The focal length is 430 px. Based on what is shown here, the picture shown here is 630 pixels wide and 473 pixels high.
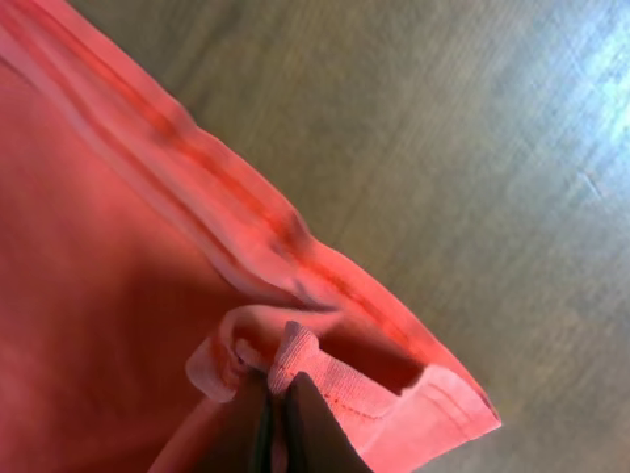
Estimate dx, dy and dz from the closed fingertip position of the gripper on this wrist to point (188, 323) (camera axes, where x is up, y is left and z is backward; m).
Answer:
(-0.007, 0.051, -0.101)

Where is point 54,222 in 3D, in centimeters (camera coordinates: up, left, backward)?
(0.6, 12.1, -18.7)

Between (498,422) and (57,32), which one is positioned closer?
(57,32)

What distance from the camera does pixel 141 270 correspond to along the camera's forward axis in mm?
192

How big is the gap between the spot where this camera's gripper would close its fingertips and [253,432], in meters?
0.031

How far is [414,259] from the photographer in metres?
0.185

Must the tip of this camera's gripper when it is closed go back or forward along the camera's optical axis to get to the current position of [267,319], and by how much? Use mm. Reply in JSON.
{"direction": "forward", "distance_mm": 87}

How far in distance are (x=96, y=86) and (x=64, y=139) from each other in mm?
29

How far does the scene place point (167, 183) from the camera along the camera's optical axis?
0.176 m

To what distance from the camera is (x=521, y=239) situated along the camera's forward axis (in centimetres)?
18.1

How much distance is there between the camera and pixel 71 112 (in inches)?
6.75

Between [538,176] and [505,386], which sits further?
[505,386]

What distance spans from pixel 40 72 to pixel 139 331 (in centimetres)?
12.3

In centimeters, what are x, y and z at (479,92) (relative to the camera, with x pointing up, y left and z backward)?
(5.4, -6.2, -16.6)

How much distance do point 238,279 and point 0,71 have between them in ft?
0.450

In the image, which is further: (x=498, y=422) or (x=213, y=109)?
(x=498, y=422)

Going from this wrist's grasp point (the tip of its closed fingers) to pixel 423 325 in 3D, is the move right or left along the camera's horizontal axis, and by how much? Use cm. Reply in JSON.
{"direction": "right", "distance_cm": 5.6}

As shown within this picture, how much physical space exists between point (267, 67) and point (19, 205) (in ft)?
0.430

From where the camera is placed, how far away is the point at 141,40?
16.5cm

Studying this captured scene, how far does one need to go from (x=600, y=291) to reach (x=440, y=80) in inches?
4.30

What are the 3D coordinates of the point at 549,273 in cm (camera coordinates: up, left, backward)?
(-1.5, -9.6, -18.4)

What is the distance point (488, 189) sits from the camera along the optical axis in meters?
0.176

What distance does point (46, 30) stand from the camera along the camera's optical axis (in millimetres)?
163

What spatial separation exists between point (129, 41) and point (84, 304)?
12.4 centimetres

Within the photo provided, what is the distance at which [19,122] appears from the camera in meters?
0.176
